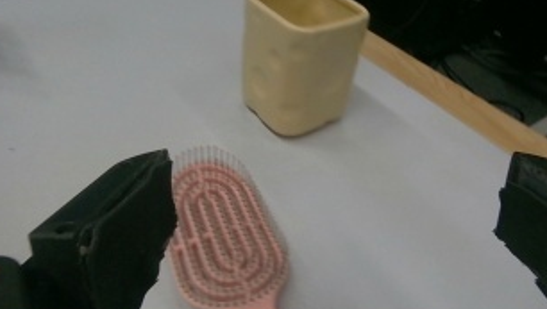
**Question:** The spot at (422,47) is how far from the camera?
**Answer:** About 157.2 centimetres.

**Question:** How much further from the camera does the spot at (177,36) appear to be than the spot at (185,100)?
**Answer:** About 9.1 centimetres.

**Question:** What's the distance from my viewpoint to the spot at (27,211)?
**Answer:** About 28.2 centimetres.

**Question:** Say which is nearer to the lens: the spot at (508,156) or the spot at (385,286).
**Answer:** The spot at (385,286).

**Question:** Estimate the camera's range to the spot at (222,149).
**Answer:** About 34.3 centimetres.

